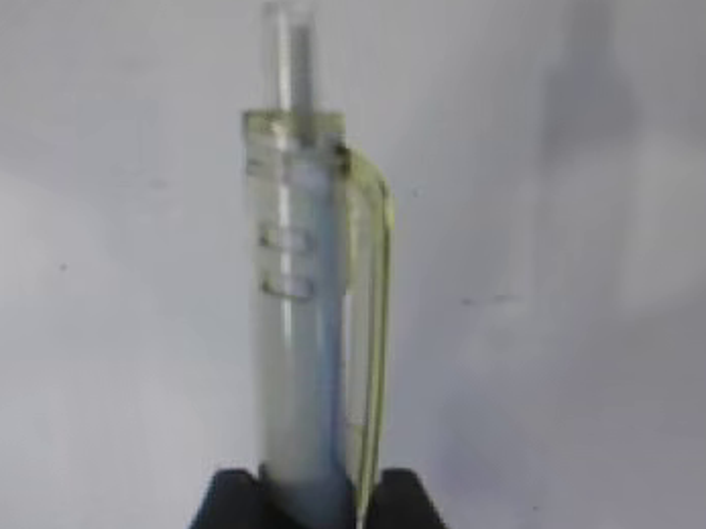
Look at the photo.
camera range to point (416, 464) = 174mm.
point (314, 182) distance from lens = 107mm.
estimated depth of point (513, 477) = 174mm.
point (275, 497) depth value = 109mm.
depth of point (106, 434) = 172mm.
